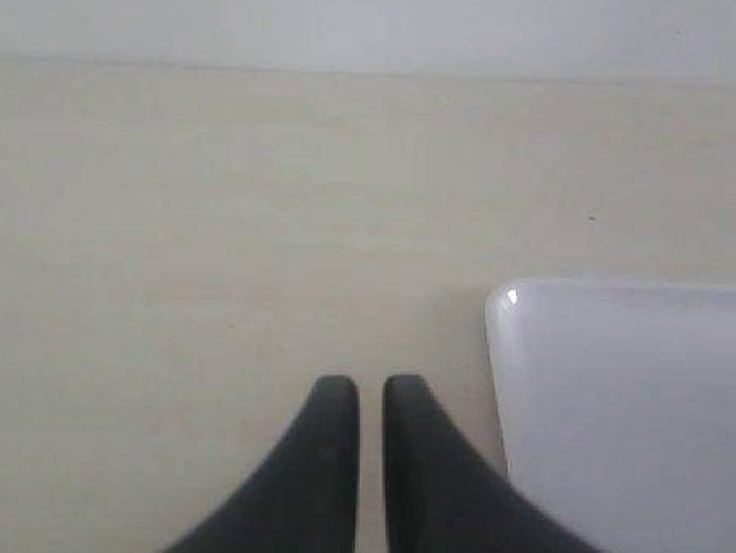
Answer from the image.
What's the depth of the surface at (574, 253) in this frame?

That's 44.0 centimetres.

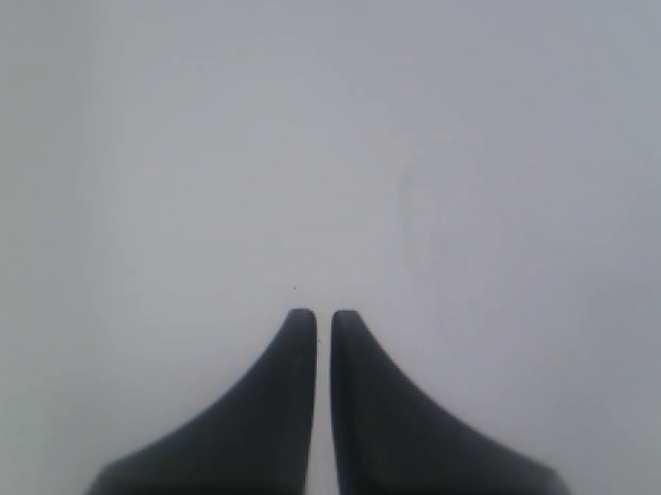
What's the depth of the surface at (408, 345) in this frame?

That's 62.9 centimetres.

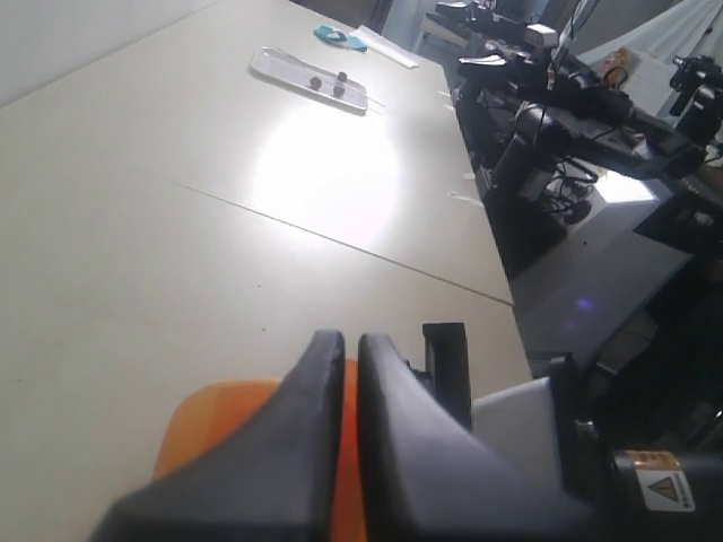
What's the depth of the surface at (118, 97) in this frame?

That's 90.2 centimetres.

